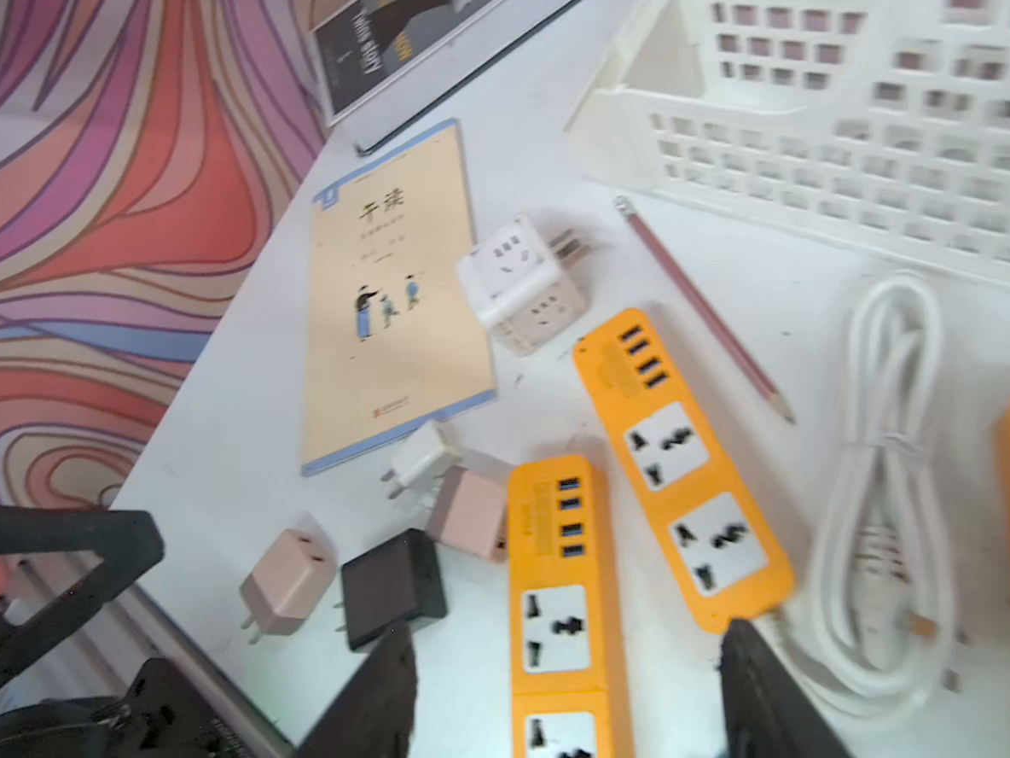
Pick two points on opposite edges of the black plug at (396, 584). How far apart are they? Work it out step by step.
Actual size ≈ 5.7 cm
Edge pixels: (345, 605), (438, 568)
Size in pixels = sqrt((438 - 345)^2 + (605 - 568)^2) = 100 px
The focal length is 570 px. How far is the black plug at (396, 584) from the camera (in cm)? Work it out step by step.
Distance = focal length * actual size / size in pixels = 570 * 5.7 / 100 = 32.5 cm
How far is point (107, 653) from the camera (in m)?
0.410
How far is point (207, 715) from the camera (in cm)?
35.1
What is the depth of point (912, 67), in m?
0.215
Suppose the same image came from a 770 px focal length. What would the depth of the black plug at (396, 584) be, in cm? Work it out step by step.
Distance = focal length * actual size / size in pixels = 770 * 5.7 / 100 = 43.9 cm
